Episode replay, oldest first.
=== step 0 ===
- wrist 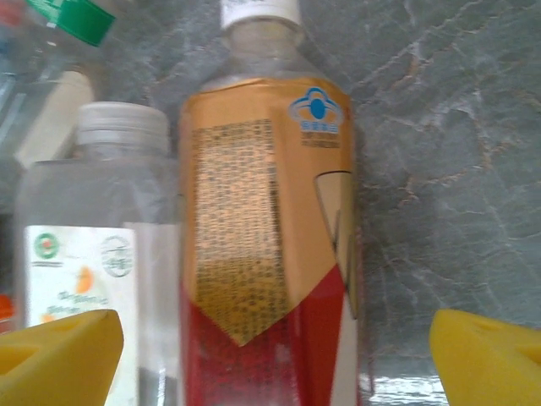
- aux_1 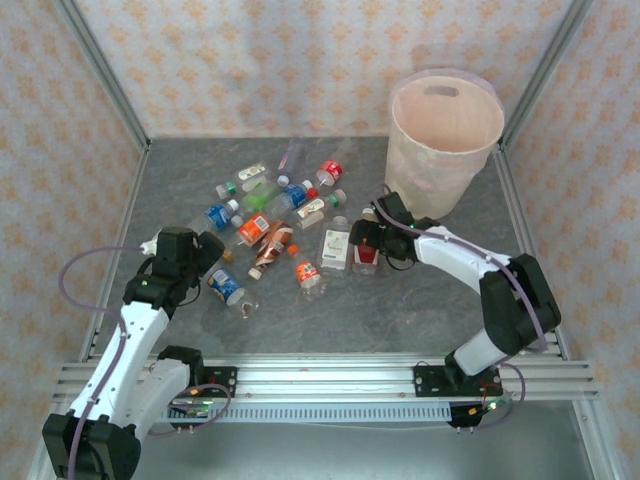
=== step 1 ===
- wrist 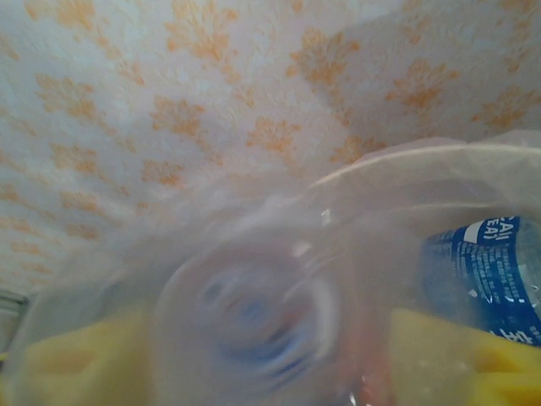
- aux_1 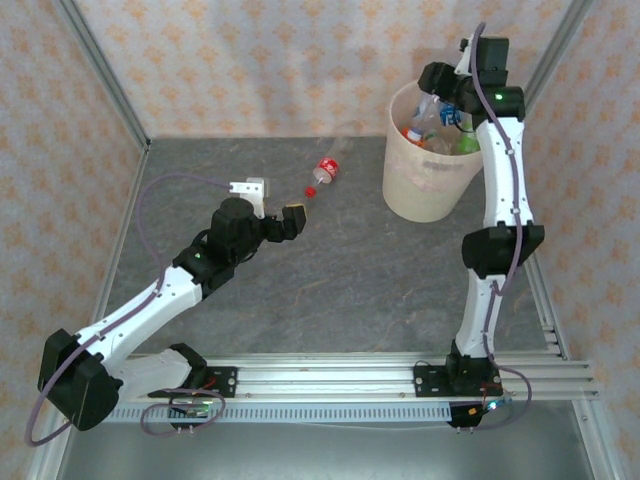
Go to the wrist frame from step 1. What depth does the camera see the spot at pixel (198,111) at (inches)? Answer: roughly 12.0 inches
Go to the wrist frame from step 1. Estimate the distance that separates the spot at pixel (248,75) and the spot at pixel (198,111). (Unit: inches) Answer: roughly 2.4 inches
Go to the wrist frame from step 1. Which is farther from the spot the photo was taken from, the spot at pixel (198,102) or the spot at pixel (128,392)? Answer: the spot at pixel (198,102)
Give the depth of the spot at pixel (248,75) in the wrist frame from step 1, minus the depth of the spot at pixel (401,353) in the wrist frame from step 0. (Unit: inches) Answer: 5.2 inches
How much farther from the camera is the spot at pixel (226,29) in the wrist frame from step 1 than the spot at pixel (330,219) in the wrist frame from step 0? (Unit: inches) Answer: 5.4 inches
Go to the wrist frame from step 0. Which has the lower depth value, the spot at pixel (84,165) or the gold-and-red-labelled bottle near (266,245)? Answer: the gold-and-red-labelled bottle near (266,245)
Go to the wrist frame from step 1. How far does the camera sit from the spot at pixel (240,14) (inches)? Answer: roughly 9.1 inches
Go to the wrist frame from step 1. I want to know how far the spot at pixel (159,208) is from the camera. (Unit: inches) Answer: roughly 17.7 inches
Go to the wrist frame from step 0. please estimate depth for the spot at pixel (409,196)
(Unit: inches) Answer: roughly 5.5 inches
